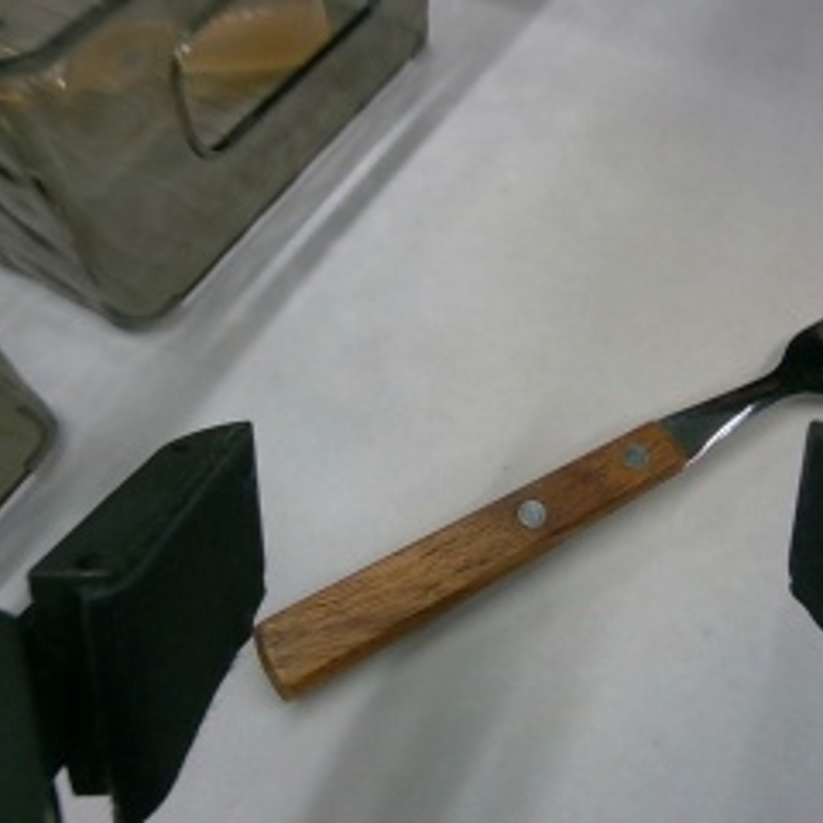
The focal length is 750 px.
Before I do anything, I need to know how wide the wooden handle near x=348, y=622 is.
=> 14 millimeters.
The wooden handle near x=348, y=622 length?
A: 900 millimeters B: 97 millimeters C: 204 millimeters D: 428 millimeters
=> B
